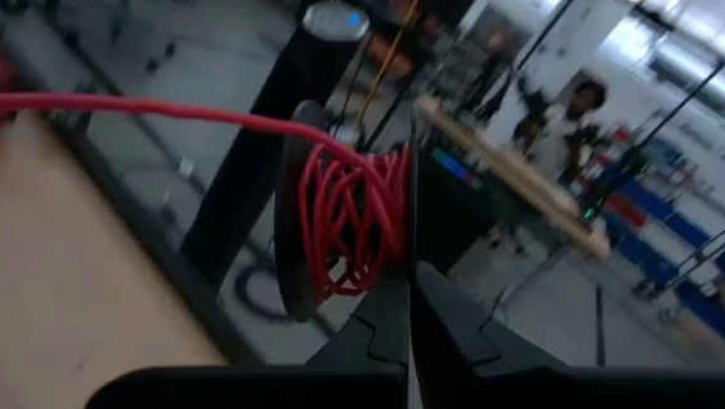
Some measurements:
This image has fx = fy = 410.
What's the z-distance of the small black spool from the camera? -> Approx. 0.12 m.
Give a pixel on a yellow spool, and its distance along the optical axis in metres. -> Yellow spool not found.
